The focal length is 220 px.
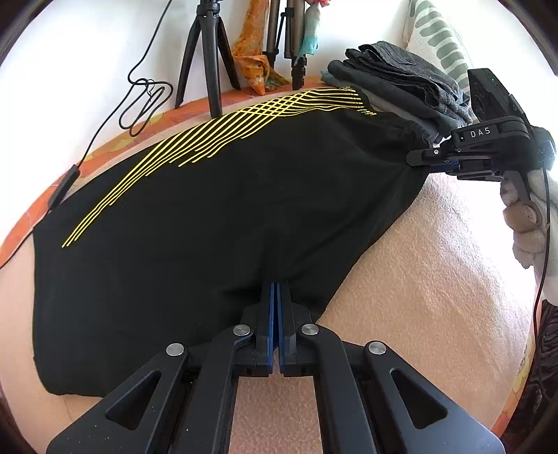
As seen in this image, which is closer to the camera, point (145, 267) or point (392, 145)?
point (145, 267)

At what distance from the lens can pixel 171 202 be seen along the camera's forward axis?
16.8 centimetres

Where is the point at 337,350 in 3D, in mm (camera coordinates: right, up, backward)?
(21, -40, -63)

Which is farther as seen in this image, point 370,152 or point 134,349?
point 370,152

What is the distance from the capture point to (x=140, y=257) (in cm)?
13.9

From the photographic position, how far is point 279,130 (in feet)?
0.739

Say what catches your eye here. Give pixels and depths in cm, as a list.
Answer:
- beige bed (436,279): 14.1 cm
- black pants (216,210): 16.4 cm

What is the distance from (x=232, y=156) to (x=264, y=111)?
95mm

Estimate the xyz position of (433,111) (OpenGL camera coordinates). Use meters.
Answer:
(0.251, 0.188, -0.229)

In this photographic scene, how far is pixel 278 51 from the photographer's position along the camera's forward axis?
293 mm

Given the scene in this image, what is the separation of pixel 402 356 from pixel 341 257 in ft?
0.283

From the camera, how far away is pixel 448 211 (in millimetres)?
186

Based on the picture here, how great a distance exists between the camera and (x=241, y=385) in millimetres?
101

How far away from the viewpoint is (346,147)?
0.204 m

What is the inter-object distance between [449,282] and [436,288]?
0.065 feet

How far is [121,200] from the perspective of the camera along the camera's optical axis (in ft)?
0.550

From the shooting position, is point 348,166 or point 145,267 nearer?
point 145,267

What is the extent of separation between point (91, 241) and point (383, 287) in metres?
0.250
